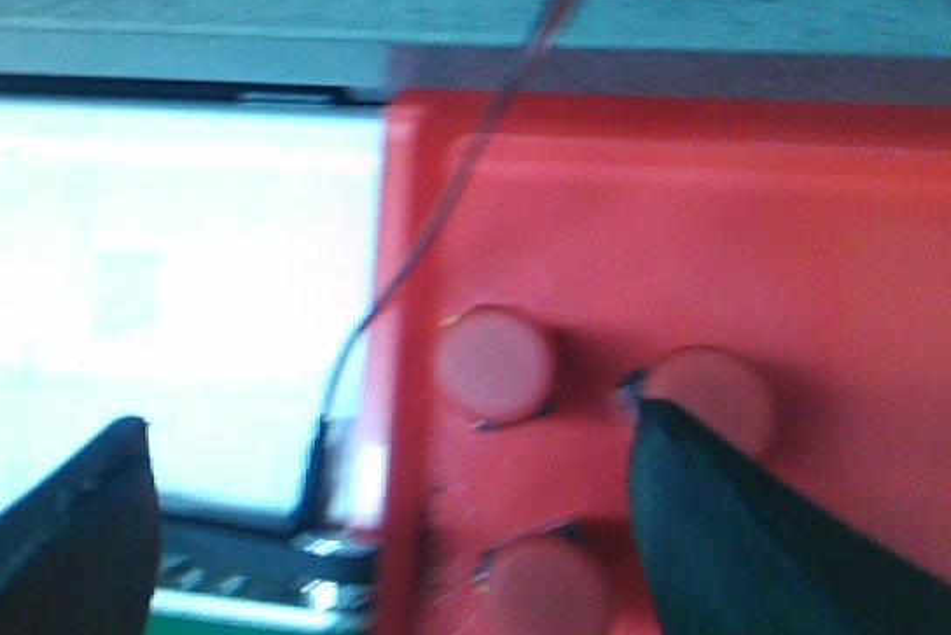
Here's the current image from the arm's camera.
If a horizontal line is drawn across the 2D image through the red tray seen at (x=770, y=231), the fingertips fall below it.
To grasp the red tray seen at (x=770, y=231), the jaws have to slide right.
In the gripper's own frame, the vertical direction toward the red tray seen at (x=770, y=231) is down.
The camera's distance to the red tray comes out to 33 cm.
